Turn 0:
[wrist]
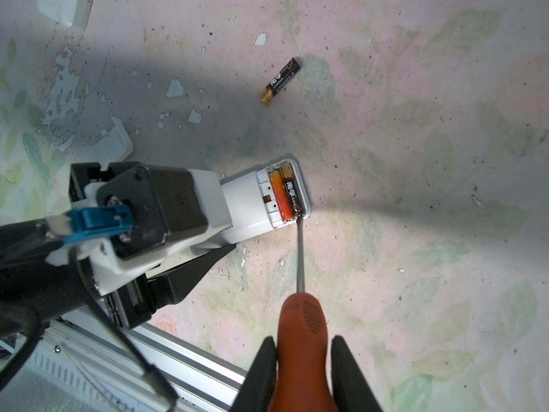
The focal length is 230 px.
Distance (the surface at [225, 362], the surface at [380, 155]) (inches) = 10.1
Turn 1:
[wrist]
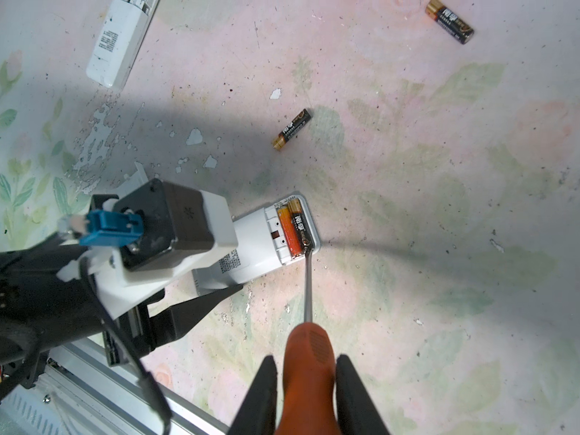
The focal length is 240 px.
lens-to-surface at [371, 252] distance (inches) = 8.1
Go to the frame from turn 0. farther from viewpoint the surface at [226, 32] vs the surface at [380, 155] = surface at [226, 32]
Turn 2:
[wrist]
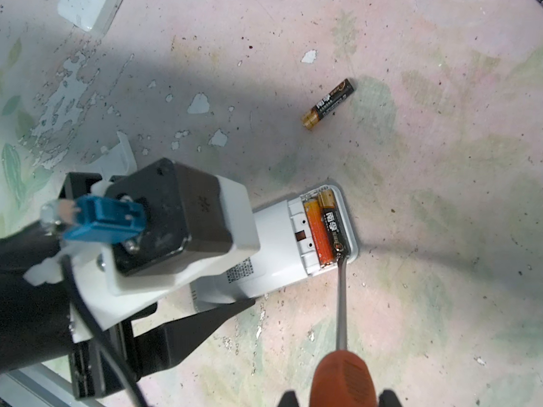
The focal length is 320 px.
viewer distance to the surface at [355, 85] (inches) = 9.3
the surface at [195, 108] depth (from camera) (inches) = 11.6
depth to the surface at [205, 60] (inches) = 11.8
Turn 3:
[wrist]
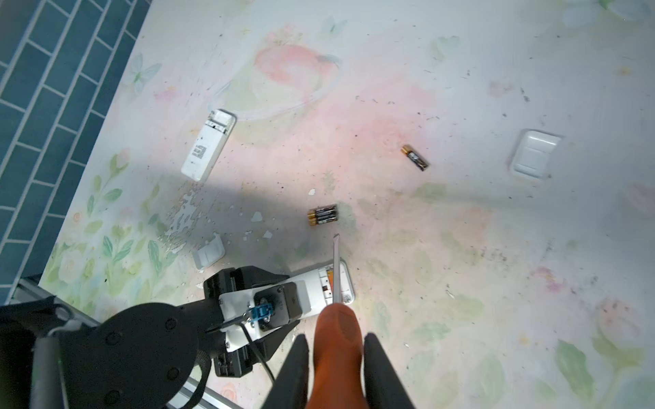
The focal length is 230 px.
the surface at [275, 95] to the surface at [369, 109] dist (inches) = 7.0
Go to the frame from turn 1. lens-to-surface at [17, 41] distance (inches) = 16.3
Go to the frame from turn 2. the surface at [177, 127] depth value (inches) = 11.9
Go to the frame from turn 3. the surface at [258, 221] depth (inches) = 14.8
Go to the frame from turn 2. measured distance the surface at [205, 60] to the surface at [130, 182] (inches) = 8.1
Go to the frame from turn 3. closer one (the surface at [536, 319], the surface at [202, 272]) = surface at [536, 319]
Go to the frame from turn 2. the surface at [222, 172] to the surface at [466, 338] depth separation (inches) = 3.8
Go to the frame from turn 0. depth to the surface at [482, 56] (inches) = 6.5
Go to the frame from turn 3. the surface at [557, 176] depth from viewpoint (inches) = 10.9
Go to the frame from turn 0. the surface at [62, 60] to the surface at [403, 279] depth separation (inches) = 4.5
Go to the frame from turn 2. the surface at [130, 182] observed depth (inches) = 4.8
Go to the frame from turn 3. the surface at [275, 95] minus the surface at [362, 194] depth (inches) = 3.2
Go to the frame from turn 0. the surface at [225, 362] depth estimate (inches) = 10.1
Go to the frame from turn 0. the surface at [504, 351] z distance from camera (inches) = 6.5
